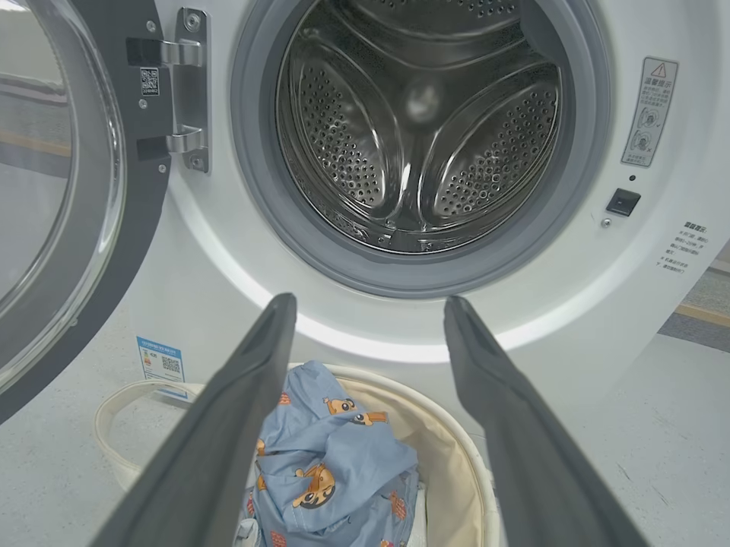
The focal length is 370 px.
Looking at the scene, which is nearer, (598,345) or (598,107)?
(598,107)

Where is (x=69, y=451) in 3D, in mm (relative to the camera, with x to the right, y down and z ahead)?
(-433, 262, 560)

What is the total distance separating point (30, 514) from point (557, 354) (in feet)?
2.252

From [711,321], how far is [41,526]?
60.68 inches

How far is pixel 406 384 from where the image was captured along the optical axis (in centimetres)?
48.5

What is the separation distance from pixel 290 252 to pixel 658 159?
14.59 inches

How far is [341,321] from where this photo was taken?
47.7 centimetres

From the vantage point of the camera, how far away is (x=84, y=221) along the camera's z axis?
0.251m

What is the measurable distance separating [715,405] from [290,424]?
1.028 meters

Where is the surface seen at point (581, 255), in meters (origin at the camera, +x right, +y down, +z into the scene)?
(0.216, -0.018, 0.364)

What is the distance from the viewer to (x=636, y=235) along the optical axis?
338mm

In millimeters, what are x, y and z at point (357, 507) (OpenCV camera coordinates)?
(-7, 207, 335)

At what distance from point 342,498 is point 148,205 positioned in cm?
31.7

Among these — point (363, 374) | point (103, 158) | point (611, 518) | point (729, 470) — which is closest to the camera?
point (611, 518)

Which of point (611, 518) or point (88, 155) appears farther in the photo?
point (88, 155)

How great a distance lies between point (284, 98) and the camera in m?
0.381

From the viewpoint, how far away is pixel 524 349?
41.6cm

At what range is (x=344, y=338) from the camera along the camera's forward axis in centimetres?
48.3

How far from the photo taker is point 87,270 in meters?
0.235

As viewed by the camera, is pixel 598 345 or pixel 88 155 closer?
pixel 88 155

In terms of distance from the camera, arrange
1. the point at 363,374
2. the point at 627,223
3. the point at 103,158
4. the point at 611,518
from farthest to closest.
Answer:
the point at 363,374
the point at 627,223
the point at 103,158
the point at 611,518

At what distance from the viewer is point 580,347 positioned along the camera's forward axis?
0.402 metres
